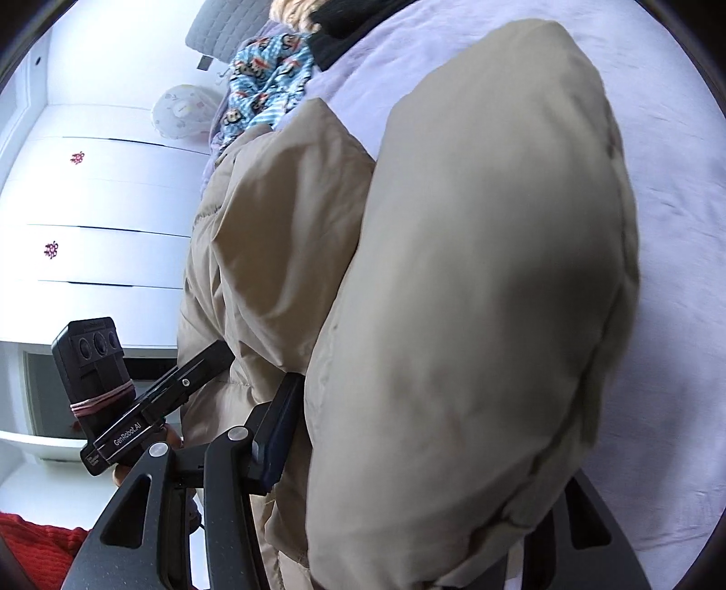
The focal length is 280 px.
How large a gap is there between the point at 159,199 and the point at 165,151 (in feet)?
1.476

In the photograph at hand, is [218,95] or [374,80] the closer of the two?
[374,80]

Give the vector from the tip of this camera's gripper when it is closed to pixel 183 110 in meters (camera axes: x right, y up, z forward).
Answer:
(-1.238, 1.494, 1.243)

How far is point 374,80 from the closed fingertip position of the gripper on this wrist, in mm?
409

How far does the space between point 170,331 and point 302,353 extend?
1925 mm

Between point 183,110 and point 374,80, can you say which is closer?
point 374,80

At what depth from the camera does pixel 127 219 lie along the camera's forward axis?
139.5cm

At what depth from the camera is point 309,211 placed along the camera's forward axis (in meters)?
0.091

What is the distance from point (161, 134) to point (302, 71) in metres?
1.834

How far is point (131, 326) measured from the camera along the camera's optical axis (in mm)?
1386

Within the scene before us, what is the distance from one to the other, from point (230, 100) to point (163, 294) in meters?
1.451

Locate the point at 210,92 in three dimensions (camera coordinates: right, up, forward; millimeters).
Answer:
(-1104, 1684, 1463)

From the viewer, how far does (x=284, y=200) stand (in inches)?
3.62

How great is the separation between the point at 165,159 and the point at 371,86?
7.016 ft

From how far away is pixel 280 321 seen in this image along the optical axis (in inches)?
3.89

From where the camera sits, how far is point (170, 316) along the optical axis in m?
1.605

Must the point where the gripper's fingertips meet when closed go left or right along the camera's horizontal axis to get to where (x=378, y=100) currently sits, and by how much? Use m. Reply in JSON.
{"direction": "right", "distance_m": 0.032}

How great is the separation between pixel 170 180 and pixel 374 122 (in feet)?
6.808

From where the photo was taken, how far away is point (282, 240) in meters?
0.094

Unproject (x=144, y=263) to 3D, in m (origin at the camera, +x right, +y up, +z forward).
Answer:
(-1.418, 0.321, 1.501)

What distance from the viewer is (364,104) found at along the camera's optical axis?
31.8 centimetres

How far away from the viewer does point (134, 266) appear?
4.754 ft

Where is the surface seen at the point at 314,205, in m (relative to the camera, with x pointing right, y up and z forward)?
(-0.013, 0.036, 0.091)
